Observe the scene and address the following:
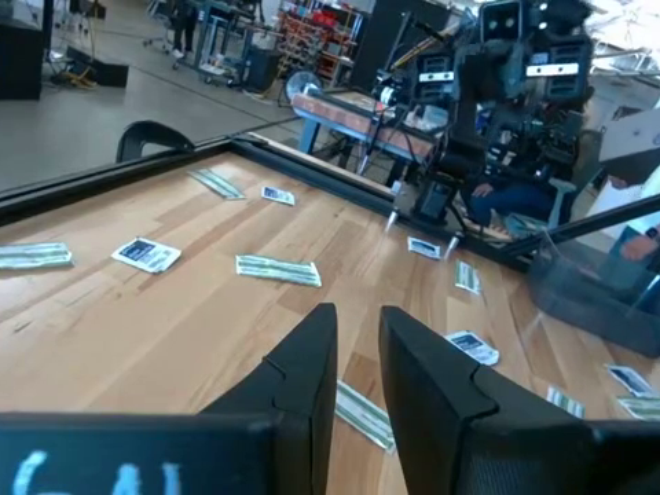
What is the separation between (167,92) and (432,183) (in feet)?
14.88

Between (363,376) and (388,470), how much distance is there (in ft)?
0.29

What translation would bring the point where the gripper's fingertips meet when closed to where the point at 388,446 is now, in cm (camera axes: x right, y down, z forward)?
(3.2, 11.8, 19.9)

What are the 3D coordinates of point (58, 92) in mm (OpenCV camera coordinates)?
(-2400, -1365, 3884)

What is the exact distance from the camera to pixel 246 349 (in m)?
0.35

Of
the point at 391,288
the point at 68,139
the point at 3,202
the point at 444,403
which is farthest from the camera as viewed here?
the point at 68,139

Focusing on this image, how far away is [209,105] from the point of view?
174.34 inches

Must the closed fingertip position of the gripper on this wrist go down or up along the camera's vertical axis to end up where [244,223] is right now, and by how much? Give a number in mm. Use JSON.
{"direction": "up", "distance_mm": 50}

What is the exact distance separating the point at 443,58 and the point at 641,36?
11.547ft

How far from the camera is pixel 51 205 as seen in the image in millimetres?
435

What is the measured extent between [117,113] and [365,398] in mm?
4182

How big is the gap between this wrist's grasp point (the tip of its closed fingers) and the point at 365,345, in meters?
0.31

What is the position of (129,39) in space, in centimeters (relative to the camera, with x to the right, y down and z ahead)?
(-221.5, -230.3, 488.6)

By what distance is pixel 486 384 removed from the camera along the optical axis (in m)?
0.07

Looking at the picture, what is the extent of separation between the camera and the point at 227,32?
439.2 centimetres

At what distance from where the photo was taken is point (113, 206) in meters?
0.48

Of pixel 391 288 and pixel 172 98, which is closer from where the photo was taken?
pixel 391 288

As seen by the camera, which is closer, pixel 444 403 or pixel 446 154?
pixel 444 403

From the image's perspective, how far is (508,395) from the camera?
6.4 centimetres

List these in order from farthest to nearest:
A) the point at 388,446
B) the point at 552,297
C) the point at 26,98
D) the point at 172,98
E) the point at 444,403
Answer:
1. the point at 172,98
2. the point at 26,98
3. the point at 552,297
4. the point at 388,446
5. the point at 444,403

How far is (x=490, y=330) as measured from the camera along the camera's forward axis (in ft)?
1.72

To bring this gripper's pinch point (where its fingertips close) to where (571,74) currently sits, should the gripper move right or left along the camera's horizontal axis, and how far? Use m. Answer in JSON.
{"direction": "right", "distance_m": 0.230}

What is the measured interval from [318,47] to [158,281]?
4099mm

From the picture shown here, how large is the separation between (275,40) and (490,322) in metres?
4.28

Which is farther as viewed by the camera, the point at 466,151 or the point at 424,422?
the point at 466,151

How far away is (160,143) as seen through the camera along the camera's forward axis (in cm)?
65.1

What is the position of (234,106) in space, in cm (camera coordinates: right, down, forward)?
(-91.8, -135.0, 426.9)
